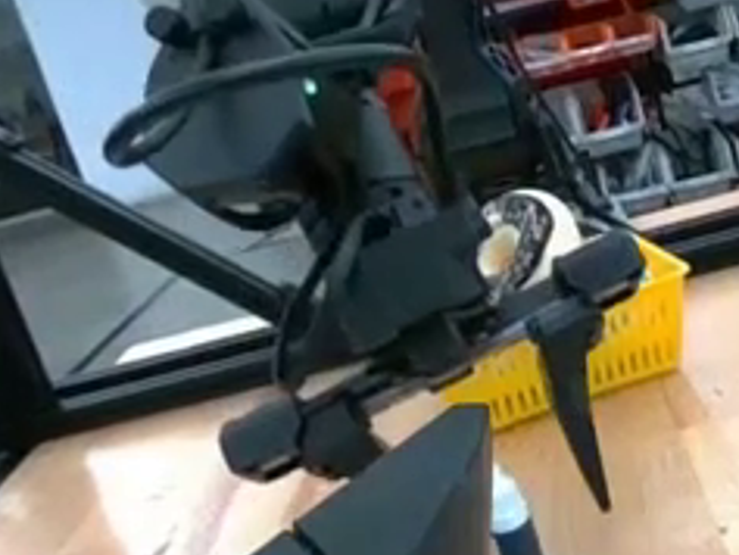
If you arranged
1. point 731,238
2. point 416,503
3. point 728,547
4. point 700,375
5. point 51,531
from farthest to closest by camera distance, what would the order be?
1. point 731,238
2. point 51,531
3. point 700,375
4. point 728,547
5. point 416,503

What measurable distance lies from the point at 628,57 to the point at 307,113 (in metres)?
1.97

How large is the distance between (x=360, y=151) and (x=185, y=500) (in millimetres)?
287

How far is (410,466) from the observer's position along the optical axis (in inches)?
3.51

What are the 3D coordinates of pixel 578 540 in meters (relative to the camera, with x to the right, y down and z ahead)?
(0.086, 0.108, 0.407)

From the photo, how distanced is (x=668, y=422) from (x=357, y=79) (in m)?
0.23

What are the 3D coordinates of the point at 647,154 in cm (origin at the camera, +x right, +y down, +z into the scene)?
(63.0, -27.9, 221.5)

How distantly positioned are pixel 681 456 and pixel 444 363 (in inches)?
5.16

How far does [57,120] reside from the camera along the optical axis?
17.160 feet

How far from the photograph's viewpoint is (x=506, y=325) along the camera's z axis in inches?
16.09

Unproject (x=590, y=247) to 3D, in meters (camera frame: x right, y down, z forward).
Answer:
(0.089, -0.012, 0.397)

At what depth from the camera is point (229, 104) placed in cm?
35.6

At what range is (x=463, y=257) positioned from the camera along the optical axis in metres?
0.35

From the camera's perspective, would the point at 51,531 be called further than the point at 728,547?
Yes

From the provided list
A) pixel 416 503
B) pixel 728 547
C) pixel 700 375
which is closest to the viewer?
pixel 416 503

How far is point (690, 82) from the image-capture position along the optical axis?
2166mm

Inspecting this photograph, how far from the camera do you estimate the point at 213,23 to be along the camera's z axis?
369mm

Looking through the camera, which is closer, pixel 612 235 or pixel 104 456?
pixel 612 235

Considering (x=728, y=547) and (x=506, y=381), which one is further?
(x=506, y=381)

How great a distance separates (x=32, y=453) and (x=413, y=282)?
46.0cm

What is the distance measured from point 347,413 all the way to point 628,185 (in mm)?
1942

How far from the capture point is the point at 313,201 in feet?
1.23

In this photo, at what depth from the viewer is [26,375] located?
0.73 meters
